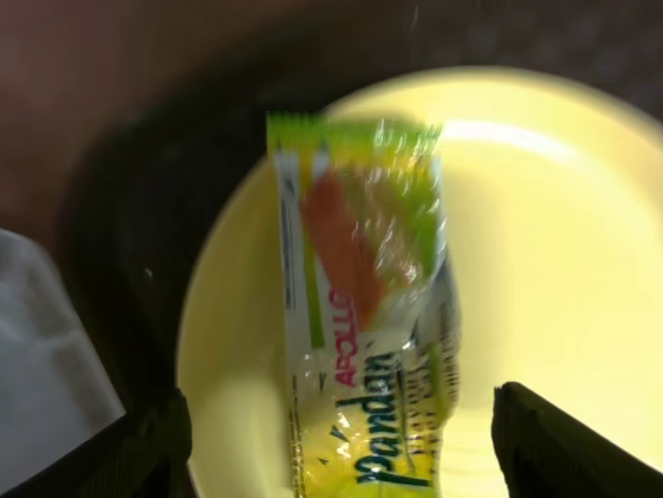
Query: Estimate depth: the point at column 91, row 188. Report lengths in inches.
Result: 6.4 inches
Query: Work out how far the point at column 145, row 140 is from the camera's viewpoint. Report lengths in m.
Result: 0.167 metres
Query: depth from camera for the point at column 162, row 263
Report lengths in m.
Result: 0.160 metres
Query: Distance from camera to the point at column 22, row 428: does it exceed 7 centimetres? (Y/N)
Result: Y
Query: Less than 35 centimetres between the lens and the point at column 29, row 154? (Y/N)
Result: Y
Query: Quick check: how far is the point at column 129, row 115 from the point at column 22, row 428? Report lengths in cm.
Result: 11.5 centimetres
